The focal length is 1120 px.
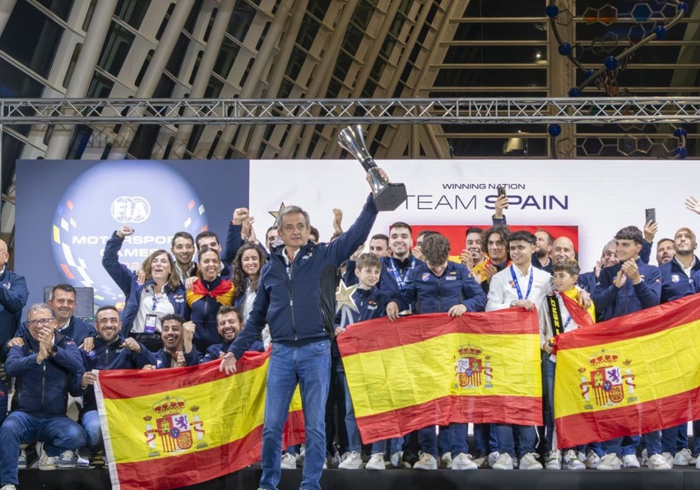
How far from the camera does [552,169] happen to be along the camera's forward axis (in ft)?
41.2

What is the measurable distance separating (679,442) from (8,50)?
10.8 metres

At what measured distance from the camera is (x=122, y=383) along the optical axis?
7959 mm

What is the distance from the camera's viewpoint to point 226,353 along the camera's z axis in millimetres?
7045

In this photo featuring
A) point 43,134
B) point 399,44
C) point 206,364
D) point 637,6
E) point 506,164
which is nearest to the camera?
point 206,364

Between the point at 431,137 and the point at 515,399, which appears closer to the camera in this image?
the point at 515,399

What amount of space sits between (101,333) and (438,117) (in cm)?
588

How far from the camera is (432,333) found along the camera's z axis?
803 cm

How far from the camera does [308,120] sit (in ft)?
42.5

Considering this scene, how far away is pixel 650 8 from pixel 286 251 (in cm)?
2311

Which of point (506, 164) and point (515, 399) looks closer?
point (515, 399)

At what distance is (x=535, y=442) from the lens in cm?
798

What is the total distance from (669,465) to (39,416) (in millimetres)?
4475

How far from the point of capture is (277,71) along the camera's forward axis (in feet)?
79.6

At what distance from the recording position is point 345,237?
21.1 feet

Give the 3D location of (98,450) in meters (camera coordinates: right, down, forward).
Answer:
(-1.81, 1.47, 8.11)

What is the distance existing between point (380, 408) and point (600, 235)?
5.40m

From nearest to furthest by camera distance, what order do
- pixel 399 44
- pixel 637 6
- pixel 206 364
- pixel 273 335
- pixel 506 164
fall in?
pixel 273 335
pixel 206 364
pixel 506 164
pixel 637 6
pixel 399 44

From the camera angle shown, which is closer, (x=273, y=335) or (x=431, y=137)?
(x=273, y=335)

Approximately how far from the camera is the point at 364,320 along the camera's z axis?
27.3ft

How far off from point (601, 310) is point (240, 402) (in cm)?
285

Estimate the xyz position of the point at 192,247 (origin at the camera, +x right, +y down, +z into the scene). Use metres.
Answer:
(-1.30, 0.02, 9.33)

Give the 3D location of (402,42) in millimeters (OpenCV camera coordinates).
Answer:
(1560, -5992, 33339)
